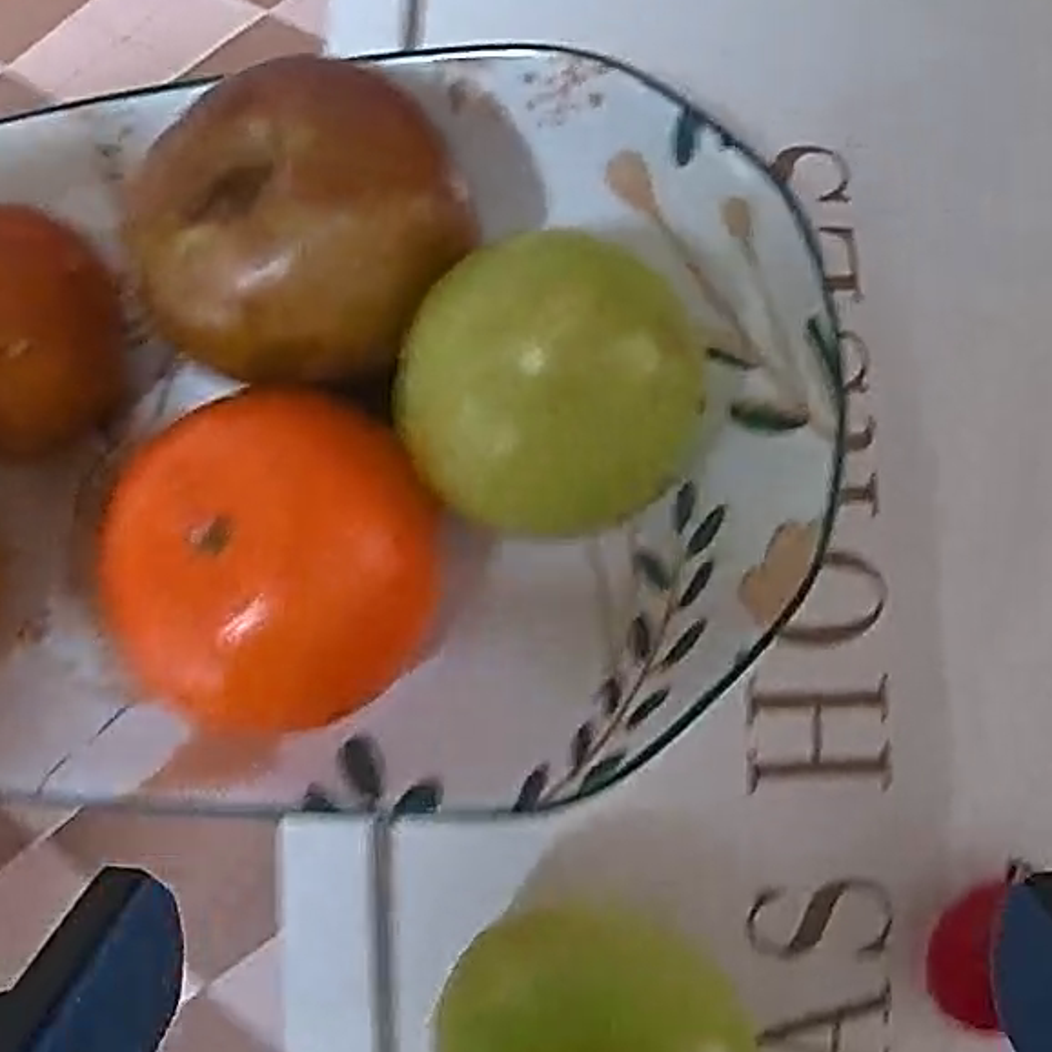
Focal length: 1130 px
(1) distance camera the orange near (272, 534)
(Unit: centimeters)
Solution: 17.9 centimeters
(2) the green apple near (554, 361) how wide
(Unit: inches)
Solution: 2.0 inches
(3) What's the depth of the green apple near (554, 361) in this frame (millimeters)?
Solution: 174 millimeters
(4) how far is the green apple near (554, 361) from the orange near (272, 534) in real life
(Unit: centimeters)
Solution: 5.4 centimeters
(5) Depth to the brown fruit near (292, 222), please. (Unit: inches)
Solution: 7.1 inches
